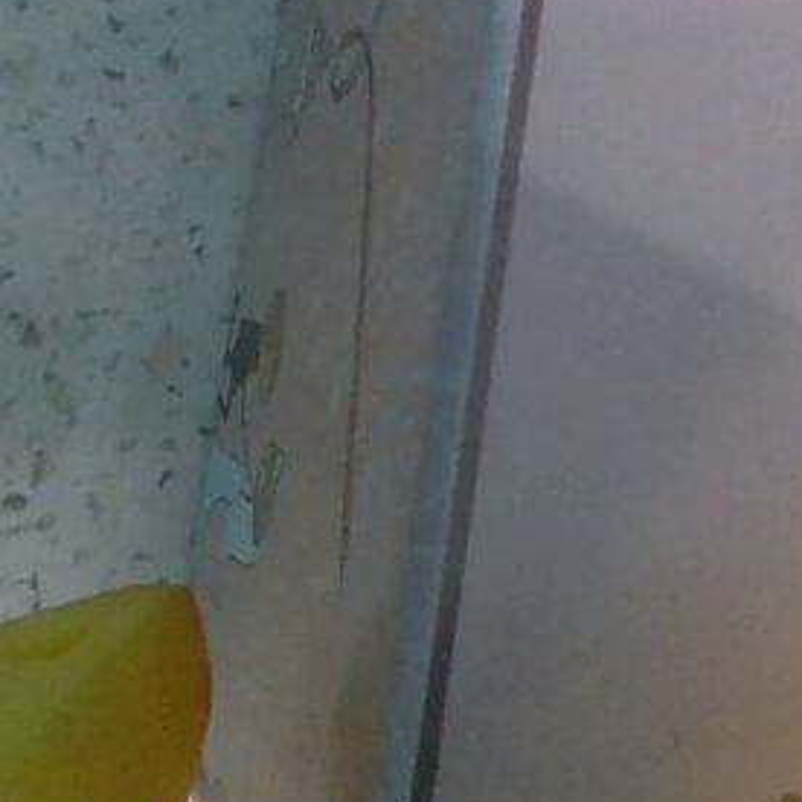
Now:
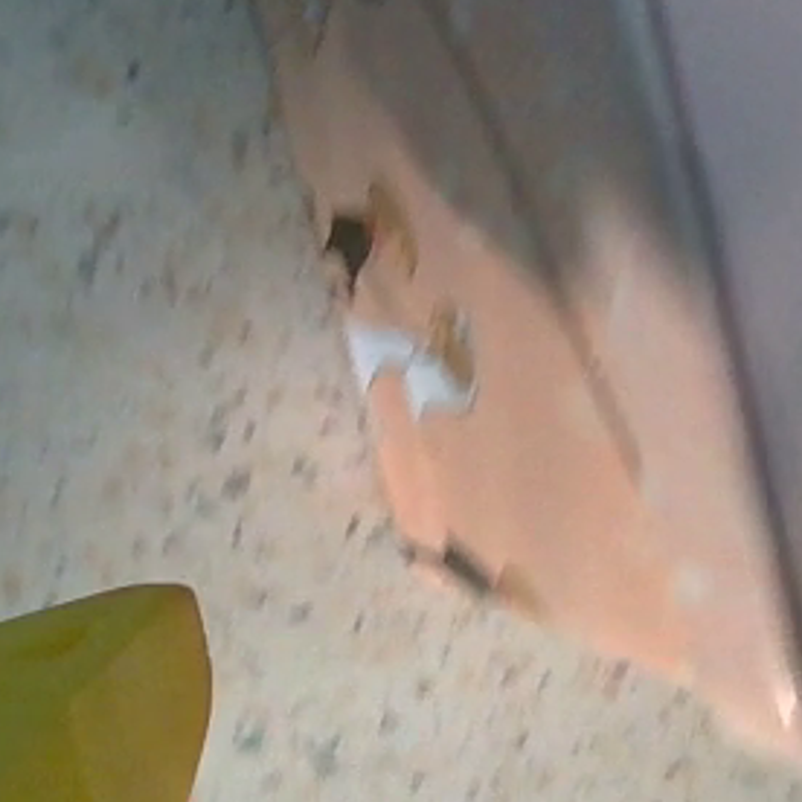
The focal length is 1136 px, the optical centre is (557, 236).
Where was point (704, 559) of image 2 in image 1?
out of view
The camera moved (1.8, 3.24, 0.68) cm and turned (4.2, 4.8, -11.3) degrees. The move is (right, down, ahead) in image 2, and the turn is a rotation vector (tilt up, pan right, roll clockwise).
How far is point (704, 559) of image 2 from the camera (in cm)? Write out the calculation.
In image 1: out of view, so can't triangulate
Depth by eye ≈ 10.3 cm
